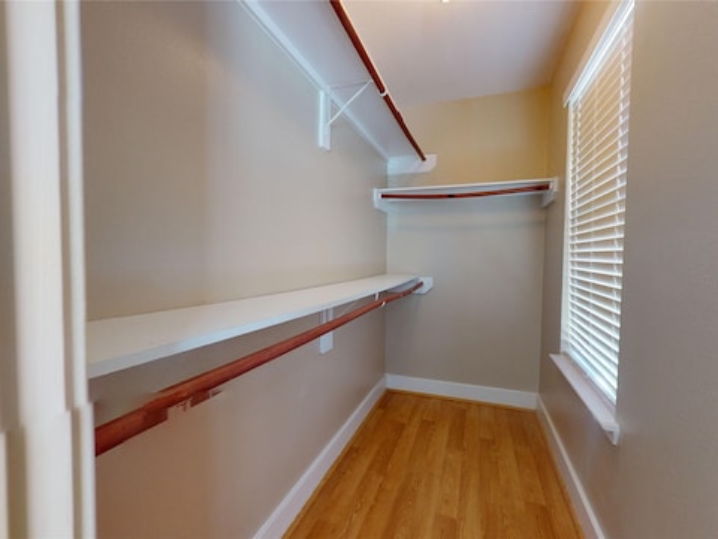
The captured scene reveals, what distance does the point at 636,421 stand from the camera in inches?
41.2

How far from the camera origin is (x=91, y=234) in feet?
2.13

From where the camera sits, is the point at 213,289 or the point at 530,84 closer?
the point at 213,289

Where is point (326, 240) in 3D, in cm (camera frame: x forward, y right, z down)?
(174, -16, -14)

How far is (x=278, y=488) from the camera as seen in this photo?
4.48 feet

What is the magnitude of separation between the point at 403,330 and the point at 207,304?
81.4 inches

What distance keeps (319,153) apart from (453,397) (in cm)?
207

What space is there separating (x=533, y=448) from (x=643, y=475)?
119 cm

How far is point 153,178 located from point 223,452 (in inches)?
31.7

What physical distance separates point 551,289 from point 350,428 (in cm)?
147

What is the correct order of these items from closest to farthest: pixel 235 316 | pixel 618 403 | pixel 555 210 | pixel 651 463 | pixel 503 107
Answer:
pixel 235 316 → pixel 651 463 → pixel 618 403 → pixel 555 210 → pixel 503 107

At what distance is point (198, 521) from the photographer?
952 mm

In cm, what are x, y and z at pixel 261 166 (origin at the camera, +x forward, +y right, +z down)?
(119, -34, -35)

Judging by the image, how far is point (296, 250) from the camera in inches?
57.0

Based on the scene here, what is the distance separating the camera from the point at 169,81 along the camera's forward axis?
828mm

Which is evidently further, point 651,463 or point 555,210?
point 555,210

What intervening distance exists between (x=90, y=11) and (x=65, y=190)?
0.67 meters

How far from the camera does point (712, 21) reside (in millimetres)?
767

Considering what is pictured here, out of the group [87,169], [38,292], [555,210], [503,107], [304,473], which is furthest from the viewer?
[503,107]

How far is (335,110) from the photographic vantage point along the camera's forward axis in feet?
5.50

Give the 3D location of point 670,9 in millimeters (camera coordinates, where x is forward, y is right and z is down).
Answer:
(914, 763, -638)

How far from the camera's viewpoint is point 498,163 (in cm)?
258

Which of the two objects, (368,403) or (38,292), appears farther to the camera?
(368,403)
